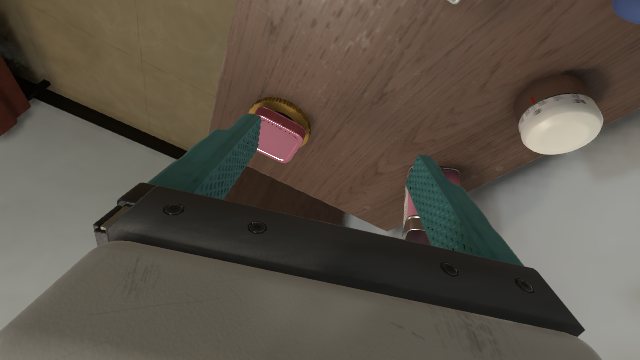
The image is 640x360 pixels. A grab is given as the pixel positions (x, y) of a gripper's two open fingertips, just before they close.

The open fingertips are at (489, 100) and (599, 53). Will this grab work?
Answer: No

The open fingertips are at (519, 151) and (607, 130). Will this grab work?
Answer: No

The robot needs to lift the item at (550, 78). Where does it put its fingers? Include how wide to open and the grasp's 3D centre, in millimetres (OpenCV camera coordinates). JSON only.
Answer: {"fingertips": [[506, 132], [610, 95]], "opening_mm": 84, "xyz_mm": [239, -66, 283]}

